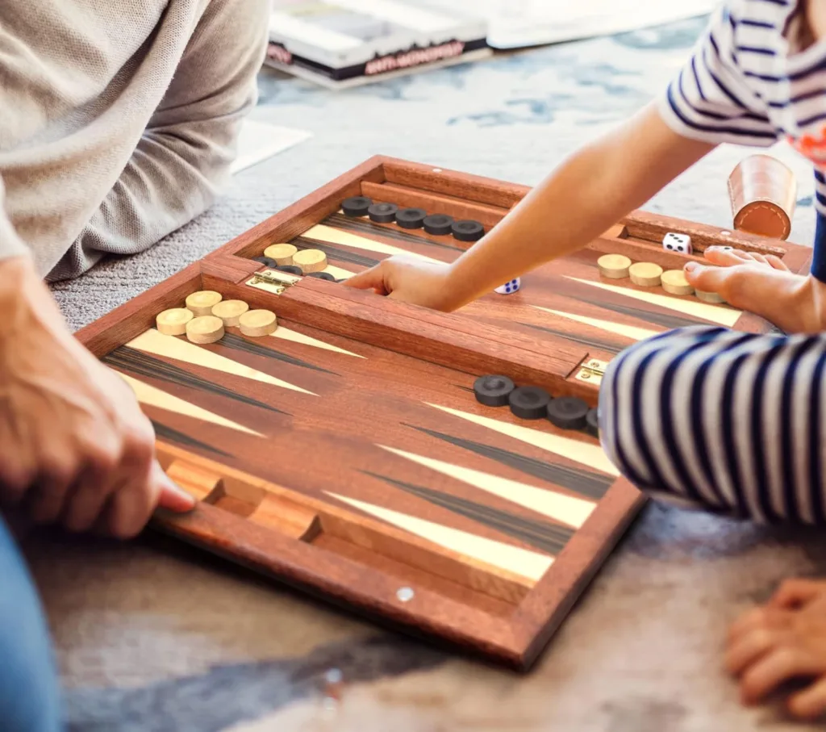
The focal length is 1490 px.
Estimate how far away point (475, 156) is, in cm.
172.1
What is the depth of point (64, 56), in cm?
129.3
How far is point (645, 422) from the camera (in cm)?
94.5
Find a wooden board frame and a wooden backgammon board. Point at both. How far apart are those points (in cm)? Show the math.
Wooden board frame: at (428, 345), depth ≈ 117.1 cm
Wooden backgammon board: at (405, 410), depth ≈ 112.9 cm
Offset across the image ≈ 5.3 cm
Depth offset = 117.1 - 112.9 = 4.2 cm
Distance = √(offset across the image² + depth offset²) = √(5.3² + 4.2²) = 6.8 cm
